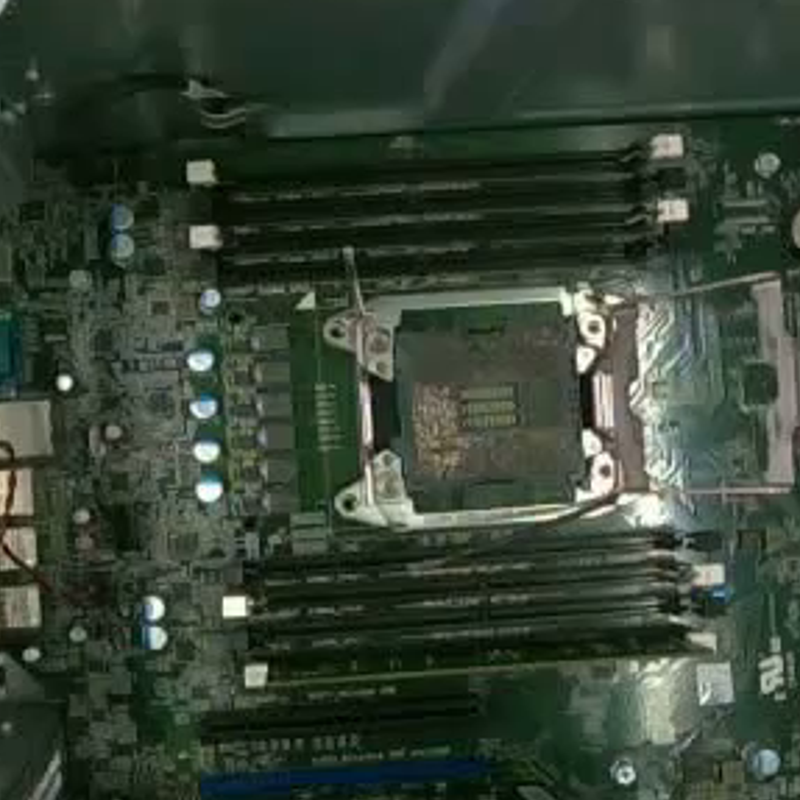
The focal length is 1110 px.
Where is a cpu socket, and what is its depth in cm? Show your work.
Location: (497, 419)
Edges: (360, 415), (627, 398)
Span in the image = √((627 - 360)² + (415 - 398)²) = 268 px
Physical span ≈ 8.6 cm
Distance = focal length × physical span / span in the image = 1110 × 8.6 / 268 = 35.6 cm
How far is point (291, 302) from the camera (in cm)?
36.0
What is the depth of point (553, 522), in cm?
35.7
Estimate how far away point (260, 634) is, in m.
0.35
